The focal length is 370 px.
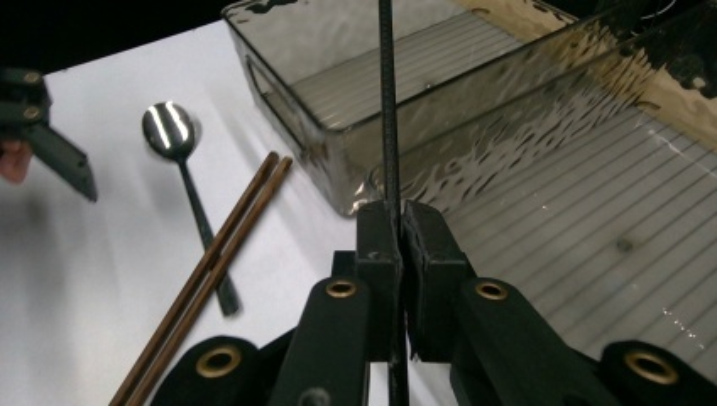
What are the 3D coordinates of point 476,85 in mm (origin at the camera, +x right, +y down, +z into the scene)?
(65, -65, 203)

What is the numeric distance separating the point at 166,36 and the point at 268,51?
202 millimetres

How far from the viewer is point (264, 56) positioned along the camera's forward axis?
290mm

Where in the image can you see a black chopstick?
(386,110)

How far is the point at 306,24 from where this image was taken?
29.1cm

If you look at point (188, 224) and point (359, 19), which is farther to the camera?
point (359, 19)

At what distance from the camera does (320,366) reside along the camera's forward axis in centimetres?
5.0

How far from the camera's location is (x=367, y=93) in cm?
30.5

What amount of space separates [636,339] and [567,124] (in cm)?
13.2

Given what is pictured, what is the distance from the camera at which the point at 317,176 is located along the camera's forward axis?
0.754 ft

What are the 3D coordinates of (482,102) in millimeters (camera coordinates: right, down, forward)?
(74, -60, 218)

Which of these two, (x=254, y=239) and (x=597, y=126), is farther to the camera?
(x=597, y=126)

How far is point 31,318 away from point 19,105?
118 millimetres

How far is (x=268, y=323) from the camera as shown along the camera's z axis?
197 mm

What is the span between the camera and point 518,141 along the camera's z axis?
21.5 cm

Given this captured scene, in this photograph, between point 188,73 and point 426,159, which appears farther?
point 188,73

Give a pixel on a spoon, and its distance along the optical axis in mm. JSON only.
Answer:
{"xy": [173, 137], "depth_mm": 267}

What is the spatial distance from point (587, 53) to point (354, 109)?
0.552 feet

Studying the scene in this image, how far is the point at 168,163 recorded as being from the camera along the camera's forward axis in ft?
0.895
